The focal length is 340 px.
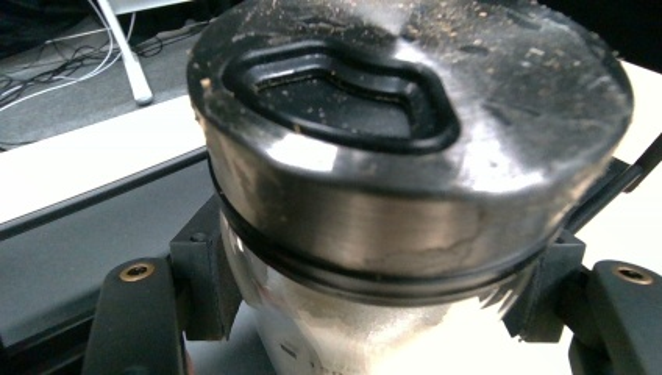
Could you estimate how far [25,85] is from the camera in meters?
1.566

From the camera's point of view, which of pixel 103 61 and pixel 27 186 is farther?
pixel 103 61

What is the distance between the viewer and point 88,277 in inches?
7.61

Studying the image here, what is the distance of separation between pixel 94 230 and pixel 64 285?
3.7 cm

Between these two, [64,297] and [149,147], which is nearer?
[64,297]

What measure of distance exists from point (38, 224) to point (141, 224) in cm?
6.3

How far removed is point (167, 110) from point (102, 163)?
0.267 feet

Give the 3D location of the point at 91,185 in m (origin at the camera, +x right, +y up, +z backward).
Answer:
(-0.185, 0.002, -0.260)

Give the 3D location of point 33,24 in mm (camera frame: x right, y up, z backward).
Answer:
(-1336, 734, -1514)

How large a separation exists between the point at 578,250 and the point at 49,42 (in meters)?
2.255

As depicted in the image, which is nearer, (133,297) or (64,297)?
(133,297)

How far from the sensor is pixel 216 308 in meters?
0.076

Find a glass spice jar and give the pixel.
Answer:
(391, 235)

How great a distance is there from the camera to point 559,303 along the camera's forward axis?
75mm

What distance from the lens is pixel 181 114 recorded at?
323 mm

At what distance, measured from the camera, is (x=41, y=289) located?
18.8cm

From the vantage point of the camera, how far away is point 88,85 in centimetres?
162.4

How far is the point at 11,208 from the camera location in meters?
0.241
